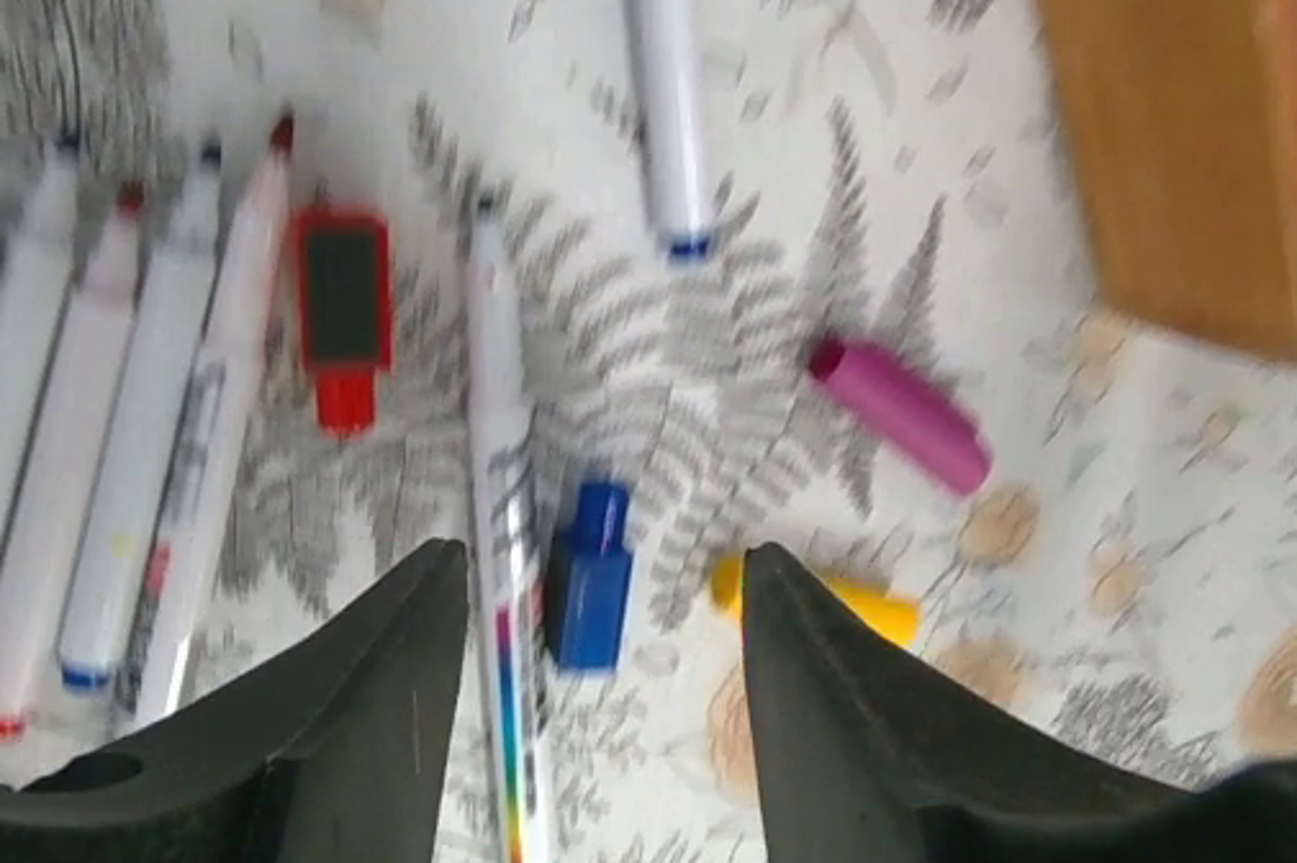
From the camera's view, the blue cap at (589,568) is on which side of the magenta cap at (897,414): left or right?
Left
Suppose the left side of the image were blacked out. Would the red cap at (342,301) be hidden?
Yes
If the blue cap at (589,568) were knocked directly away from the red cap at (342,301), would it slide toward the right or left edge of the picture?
Right
